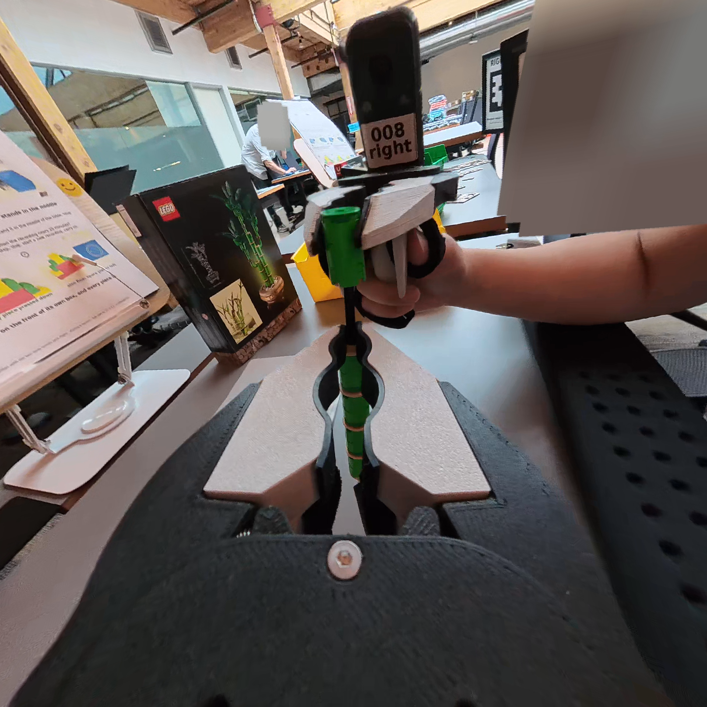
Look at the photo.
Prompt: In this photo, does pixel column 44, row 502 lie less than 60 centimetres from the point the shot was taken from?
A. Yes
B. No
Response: A. Yes

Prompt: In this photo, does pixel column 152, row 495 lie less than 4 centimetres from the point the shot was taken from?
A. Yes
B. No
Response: B. No

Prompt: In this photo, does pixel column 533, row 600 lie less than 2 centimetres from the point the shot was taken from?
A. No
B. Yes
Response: A. No

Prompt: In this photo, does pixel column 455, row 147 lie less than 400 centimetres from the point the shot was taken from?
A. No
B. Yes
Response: B. Yes

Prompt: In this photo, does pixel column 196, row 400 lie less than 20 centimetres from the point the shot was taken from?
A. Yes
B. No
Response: B. No

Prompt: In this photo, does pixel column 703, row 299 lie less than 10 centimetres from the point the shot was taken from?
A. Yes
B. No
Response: B. No

